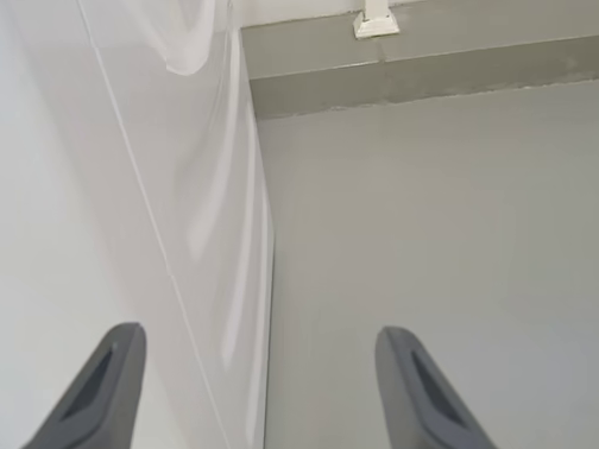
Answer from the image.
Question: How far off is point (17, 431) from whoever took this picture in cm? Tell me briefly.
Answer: Approximately 24.9 centimeters.

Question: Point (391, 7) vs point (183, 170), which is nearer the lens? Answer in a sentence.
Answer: Point (183, 170) is nearer the lens.

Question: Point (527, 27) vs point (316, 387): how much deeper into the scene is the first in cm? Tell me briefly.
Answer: 39.4 centimeters more distance.

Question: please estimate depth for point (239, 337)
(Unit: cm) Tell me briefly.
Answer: Roughly 41.2 centimeters from the viewpoint.

